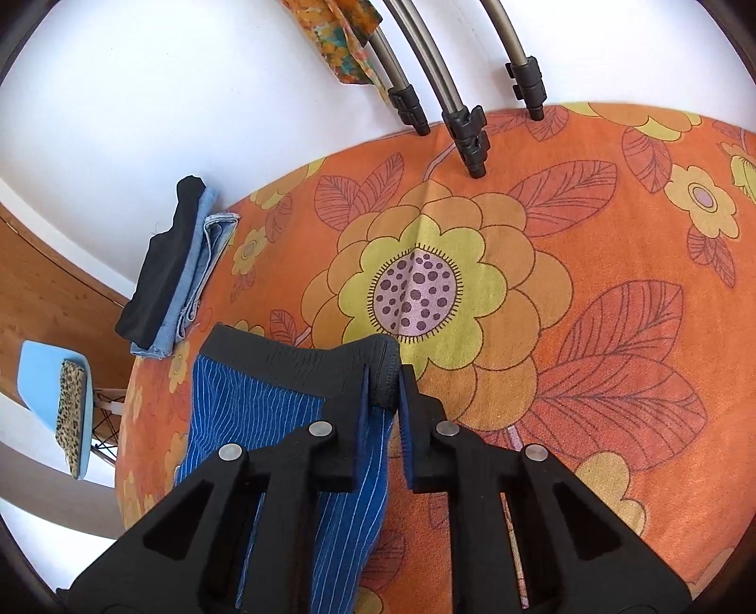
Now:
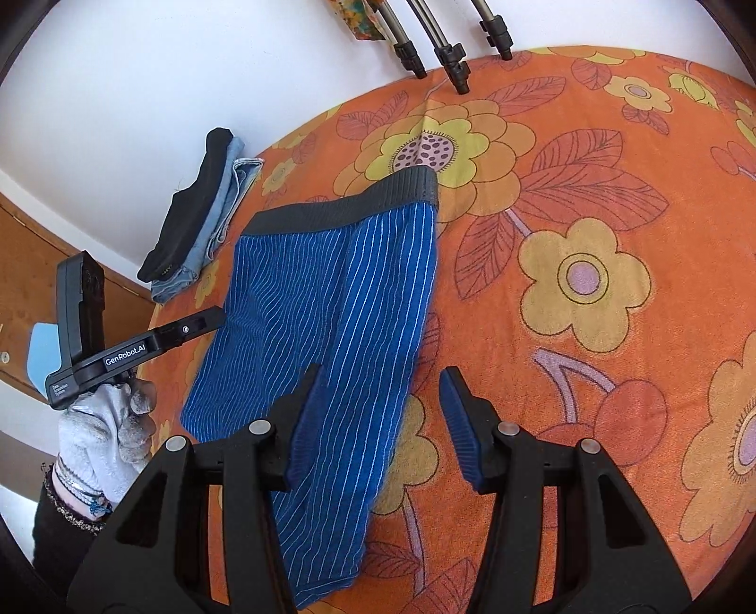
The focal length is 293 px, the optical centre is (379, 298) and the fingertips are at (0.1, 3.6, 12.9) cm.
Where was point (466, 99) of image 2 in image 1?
[480, 190]
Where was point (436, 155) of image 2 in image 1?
[432, 296]
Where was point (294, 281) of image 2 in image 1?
[256, 433]
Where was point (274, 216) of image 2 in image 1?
[234, 338]
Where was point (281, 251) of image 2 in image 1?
[241, 391]
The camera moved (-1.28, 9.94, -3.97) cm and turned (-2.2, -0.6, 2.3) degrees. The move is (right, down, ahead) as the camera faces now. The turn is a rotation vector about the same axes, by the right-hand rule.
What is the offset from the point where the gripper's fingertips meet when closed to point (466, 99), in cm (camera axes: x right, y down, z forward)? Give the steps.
In image 1: (480, 190)
Lens distortion: too large to triangulate
Estimated depth ≈ 21.1 cm
Right of the camera ≈ 7.8 cm
Down from the camera ≈ -18.0 cm
From the fingertips = (right, down, depth) - fingertips = (7.8, -18.0, 21.1) - (0.1, 3.6, 12.9) = (7.7, -21.6, 8.2) cm
Would the fingertips close on that exact spot? no
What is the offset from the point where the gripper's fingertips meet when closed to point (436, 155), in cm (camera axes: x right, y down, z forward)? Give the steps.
In image 1: (432, 296)
Lens distortion: too large to triangulate
Estimated depth ≈ 19.7 cm
Right of the camera ≈ 4.3 cm
Down from the camera ≈ -10.7 cm
From the fingertips = (right, down, depth) - fingertips = (4.3, -10.7, 19.7) - (0.1, 3.6, 12.9) = (4.2, -14.3, 6.8) cm
Would the fingertips close on that exact spot? no
